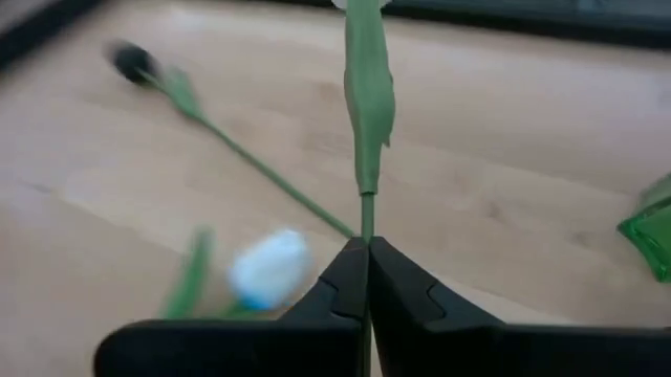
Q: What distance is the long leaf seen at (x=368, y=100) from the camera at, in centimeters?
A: about 12.4 cm
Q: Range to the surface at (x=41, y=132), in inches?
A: about 12.5 in
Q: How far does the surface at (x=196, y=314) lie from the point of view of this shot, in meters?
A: about 0.200 m
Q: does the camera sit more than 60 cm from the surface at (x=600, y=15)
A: no
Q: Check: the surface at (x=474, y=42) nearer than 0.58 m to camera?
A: yes
